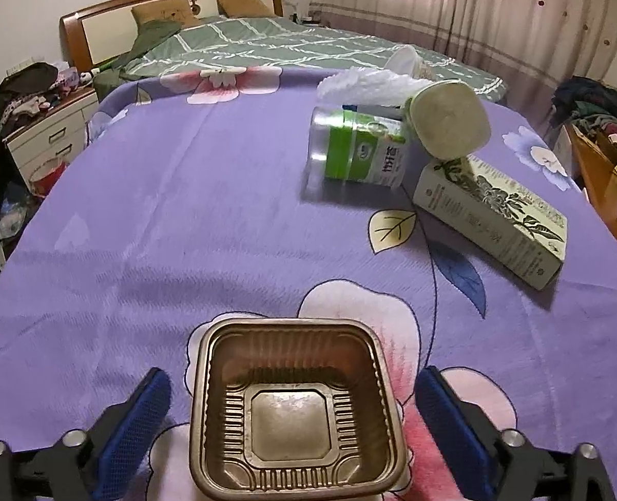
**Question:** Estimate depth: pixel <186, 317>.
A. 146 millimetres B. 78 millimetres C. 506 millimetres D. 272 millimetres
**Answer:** A

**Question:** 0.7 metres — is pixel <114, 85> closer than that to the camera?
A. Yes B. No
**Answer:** B

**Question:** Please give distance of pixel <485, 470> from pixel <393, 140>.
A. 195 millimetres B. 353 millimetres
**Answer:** A

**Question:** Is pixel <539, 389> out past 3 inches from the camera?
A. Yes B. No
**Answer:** A

